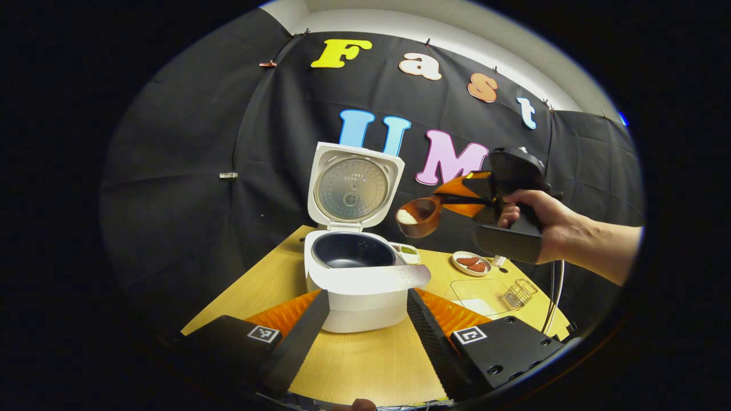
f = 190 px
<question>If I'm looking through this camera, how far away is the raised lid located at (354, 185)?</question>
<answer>Depth: 46.8 centimetres.</answer>
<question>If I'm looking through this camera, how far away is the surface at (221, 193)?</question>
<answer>Depth: 66.6 centimetres.</answer>
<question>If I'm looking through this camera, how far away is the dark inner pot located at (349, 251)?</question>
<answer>Depth: 53.4 centimetres.</answer>
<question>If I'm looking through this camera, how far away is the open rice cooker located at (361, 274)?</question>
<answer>Depth: 28.6 centimetres.</answer>
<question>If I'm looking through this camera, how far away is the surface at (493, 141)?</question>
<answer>Depth: 74.3 centimetres.</answer>
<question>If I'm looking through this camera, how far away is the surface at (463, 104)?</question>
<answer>Depth: 69.6 centimetres.</answer>
